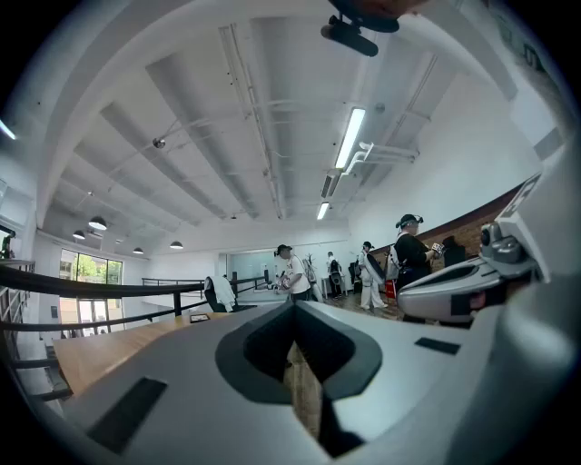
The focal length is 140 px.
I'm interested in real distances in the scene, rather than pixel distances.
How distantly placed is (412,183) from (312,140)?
2.113 metres

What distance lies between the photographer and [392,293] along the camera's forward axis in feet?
8.334

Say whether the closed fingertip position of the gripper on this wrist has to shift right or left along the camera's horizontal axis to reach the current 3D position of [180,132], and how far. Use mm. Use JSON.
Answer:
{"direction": "left", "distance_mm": 2077}

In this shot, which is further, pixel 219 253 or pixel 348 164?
pixel 219 253

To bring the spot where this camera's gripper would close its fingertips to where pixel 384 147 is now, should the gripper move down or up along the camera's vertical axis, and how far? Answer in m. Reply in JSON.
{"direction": "up", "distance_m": 1.404}

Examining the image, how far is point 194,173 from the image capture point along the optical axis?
2937 mm

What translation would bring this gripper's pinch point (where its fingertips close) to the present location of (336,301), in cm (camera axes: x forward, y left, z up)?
(361.8, -135.9, -198.7)

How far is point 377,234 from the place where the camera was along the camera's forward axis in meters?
3.507

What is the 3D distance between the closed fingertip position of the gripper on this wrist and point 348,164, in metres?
2.742

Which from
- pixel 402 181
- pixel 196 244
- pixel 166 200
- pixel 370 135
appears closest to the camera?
pixel 370 135

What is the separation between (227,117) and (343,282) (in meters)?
5.250

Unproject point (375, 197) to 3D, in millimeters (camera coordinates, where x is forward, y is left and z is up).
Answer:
(3432, -2388, 1020)

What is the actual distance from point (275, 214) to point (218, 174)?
290.9cm

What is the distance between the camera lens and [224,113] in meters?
1.661

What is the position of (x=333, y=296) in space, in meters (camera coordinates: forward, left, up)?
(4.257, -1.450, -2.116)

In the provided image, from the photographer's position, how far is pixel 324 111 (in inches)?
66.49

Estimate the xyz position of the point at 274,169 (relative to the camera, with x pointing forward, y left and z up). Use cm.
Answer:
(289.6, 35.5, 144.6)

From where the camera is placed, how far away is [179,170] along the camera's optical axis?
108.12 inches

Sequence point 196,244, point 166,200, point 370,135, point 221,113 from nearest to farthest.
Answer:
point 221,113 < point 370,135 < point 166,200 < point 196,244

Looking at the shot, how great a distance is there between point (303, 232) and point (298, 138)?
11.752 feet

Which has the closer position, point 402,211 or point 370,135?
point 370,135

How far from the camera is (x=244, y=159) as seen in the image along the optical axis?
2.742 metres

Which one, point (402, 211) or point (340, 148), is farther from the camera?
point (402, 211)

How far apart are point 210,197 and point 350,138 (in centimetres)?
425.9

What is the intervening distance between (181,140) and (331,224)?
17.676 feet

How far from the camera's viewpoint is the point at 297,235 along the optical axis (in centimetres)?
532.9

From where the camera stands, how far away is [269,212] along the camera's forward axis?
17.503ft
